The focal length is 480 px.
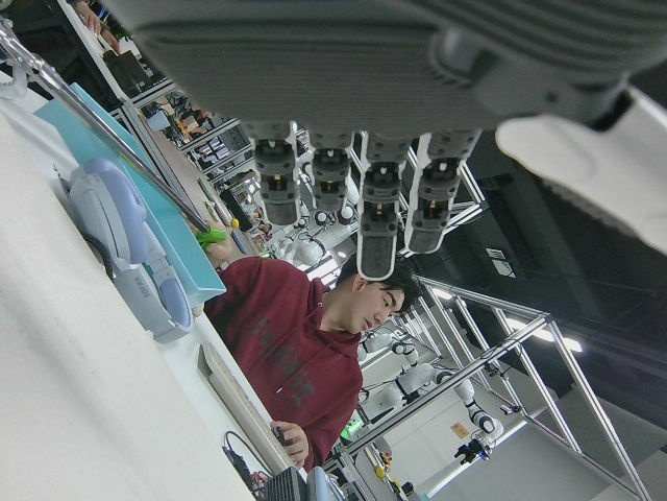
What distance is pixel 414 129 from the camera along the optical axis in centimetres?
10.0

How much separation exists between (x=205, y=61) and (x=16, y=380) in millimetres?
209

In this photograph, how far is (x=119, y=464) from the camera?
10.29 inches

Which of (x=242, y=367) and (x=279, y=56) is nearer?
(x=279, y=56)

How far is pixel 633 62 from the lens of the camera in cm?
7.5

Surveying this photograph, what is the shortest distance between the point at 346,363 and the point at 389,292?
0.257m

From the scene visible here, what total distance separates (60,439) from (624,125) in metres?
0.257

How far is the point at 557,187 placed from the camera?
0.381 ft

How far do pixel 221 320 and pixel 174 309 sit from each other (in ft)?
2.413

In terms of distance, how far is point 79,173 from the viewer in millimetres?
481

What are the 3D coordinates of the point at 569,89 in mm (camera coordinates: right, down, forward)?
(39, -26, 80)

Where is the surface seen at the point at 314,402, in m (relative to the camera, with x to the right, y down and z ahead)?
(-0.056, 0.410, 1.283)

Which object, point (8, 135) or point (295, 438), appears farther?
point (295, 438)

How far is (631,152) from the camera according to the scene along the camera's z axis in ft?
0.307

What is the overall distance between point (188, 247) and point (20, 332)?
1.915 ft

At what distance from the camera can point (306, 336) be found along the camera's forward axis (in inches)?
50.96

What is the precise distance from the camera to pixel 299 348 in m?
1.283

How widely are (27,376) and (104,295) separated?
0.147m

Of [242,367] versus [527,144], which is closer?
[527,144]

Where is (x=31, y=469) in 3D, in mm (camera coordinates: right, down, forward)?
(-126, 92, 200)

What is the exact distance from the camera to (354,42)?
0.078 m

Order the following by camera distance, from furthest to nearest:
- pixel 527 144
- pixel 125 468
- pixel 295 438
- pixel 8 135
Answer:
pixel 295 438
pixel 8 135
pixel 125 468
pixel 527 144

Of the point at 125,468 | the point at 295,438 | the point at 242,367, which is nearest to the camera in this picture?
the point at 125,468
